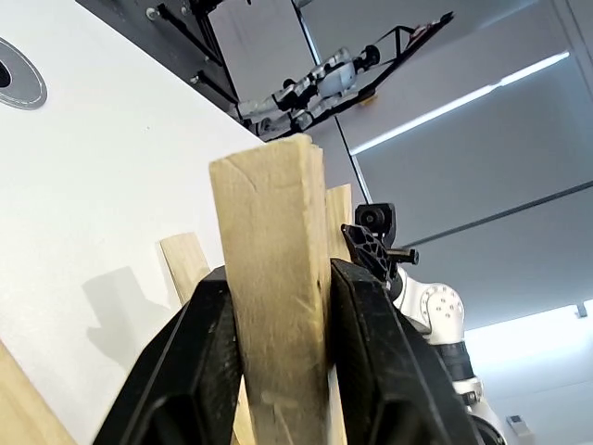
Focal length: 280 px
distance from camera to pixel (294,270): 2.6 in.
measured depth of pixel (93,298): 8.0 in.
the leg at (272,277) depth value: 2.7 in.
